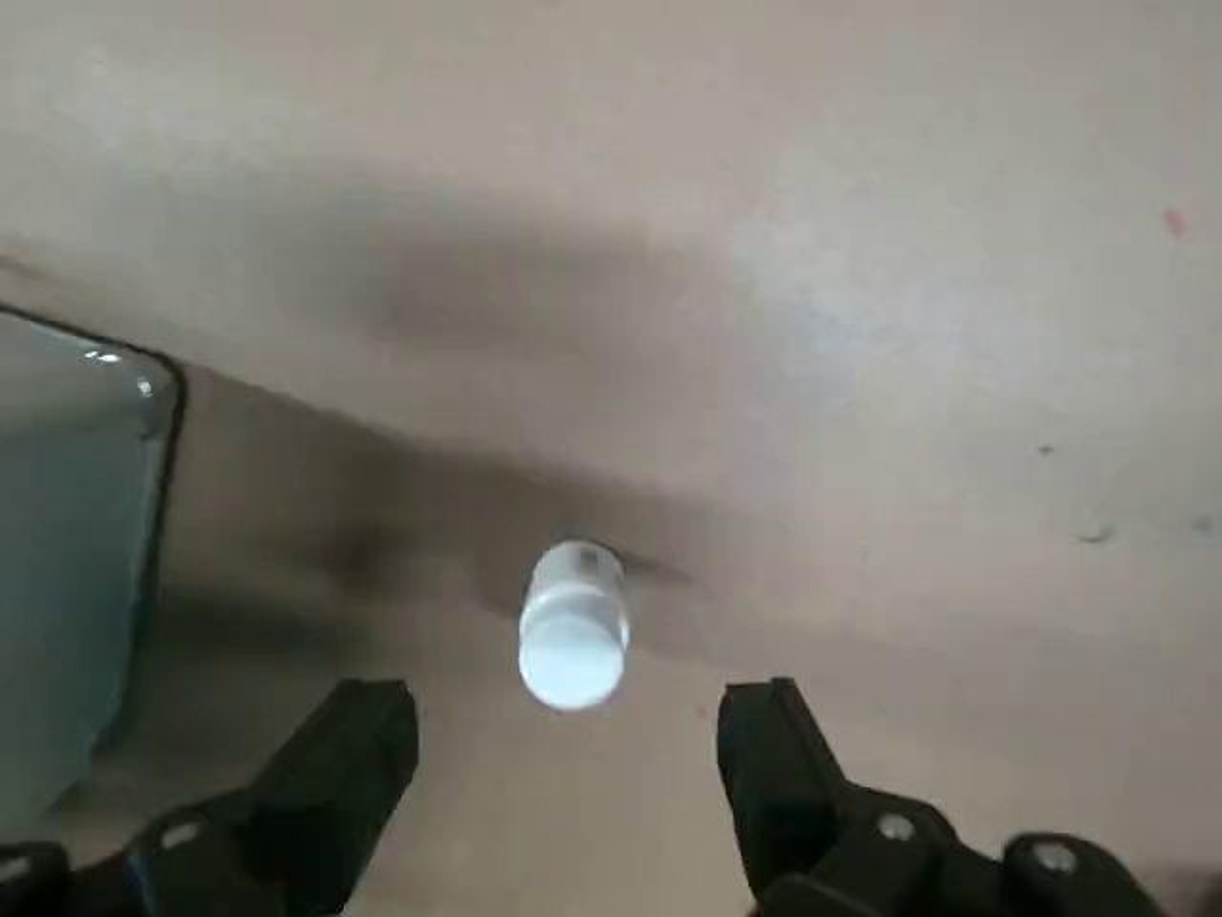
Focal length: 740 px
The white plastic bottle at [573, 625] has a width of 0.031 m.
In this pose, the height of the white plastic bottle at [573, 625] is 0.060 m.
